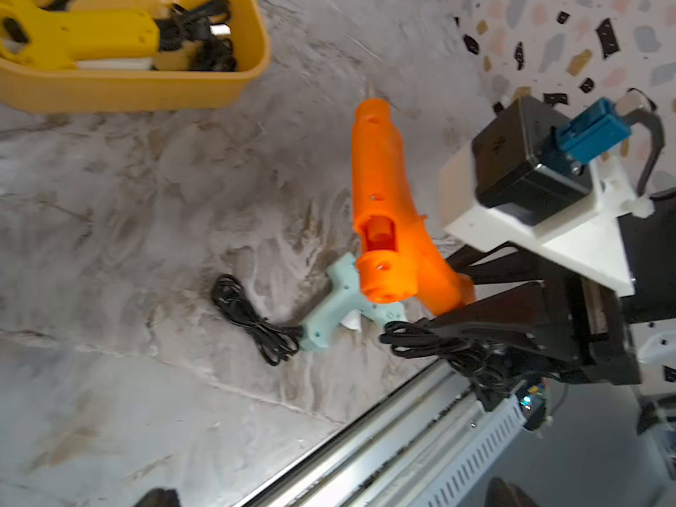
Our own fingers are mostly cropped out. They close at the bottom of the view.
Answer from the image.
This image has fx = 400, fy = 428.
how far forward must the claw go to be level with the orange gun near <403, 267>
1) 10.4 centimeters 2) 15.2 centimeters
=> 1) 10.4 centimeters
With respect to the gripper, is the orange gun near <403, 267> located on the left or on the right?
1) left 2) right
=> 2) right
